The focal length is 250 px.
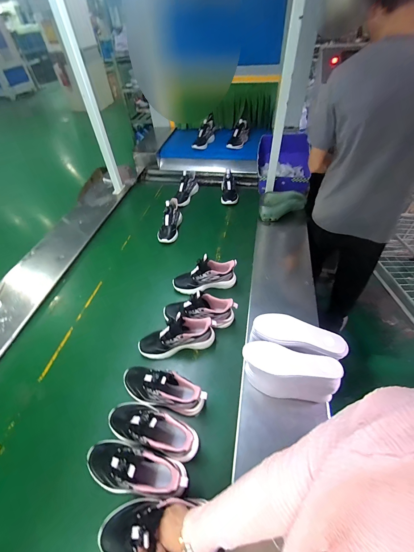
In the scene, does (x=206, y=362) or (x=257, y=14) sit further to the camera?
(x=257, y=14)

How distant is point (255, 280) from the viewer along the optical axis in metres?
1.431

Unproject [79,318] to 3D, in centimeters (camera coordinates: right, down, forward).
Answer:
(-48.1, 15.9, 94.5)

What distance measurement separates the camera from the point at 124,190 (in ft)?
4.905

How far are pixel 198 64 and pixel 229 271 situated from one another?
63.91 inches

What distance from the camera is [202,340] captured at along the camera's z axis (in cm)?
79.5

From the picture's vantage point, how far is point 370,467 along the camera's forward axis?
0.620ft

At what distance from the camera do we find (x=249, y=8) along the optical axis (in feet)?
4.548

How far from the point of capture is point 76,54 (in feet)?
3.415

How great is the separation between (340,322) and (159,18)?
2.262 m

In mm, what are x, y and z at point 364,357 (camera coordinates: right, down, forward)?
(853, 442, 1363)

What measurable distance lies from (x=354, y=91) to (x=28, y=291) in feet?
4.354

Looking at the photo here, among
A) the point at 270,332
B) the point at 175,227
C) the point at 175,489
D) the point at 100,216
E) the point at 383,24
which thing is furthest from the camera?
the point at 100,216

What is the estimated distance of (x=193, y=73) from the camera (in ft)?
5.869

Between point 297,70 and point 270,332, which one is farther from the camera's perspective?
point 297,70

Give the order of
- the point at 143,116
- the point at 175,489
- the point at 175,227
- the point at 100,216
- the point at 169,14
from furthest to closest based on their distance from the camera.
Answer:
the point at 143,116 > the point at 169,14 > the point at 100,216 > the point at 175,227 > the point at 175,489

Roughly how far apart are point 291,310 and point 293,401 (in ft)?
2.444

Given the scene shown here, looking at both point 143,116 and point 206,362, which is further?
point 143,116

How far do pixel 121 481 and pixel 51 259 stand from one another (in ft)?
3.075

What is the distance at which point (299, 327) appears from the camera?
0.658m

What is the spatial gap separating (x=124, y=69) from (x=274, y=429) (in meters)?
2.529

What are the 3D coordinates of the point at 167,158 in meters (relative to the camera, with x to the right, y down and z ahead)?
(-0.263, -0.786, 1.678)

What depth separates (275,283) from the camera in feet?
4.486
